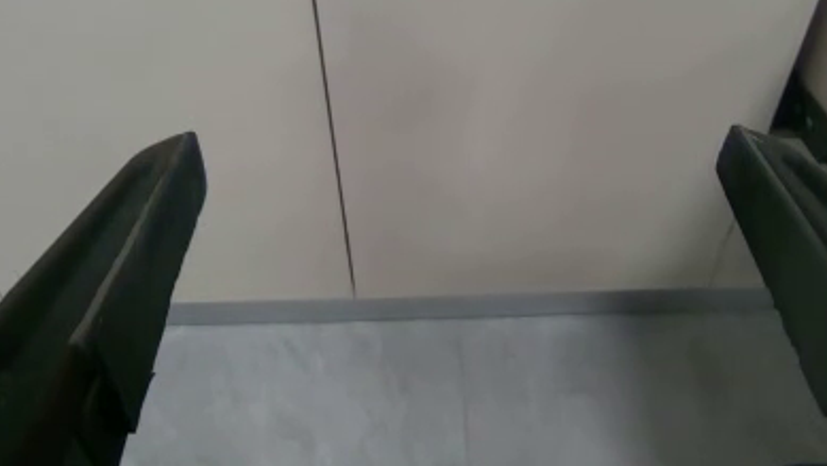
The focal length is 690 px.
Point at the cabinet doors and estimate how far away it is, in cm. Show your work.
Location: (543, 9)
Edges: (328, 44), (798, 44)
Apparent size = 798 - 328 = 470 px
Physical size: about 38.5 cm
Depth = focal length * physical size / apparent size = 690 * 38.5 / 470 = 56.5 cm
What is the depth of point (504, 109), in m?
0.602
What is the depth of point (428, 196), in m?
0.668
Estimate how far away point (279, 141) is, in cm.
61.6
